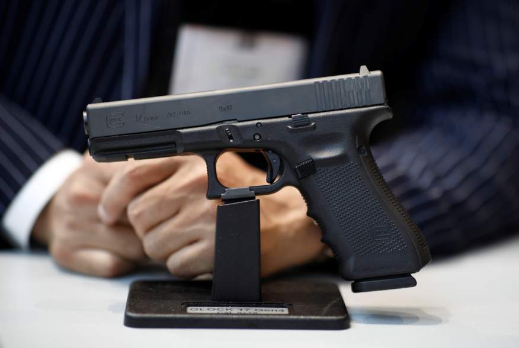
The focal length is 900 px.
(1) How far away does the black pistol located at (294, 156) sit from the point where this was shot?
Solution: About 54.4 centimeters
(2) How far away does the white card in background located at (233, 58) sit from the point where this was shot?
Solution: About 74.9 centimeters
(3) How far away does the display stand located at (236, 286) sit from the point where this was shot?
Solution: About 55.2 centimeters
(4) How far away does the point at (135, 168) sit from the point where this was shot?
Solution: About 59.9 centimeters
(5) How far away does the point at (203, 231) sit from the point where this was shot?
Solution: About 60.0 centimeters
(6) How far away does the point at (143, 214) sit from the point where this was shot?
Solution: About 60.2 centimeters
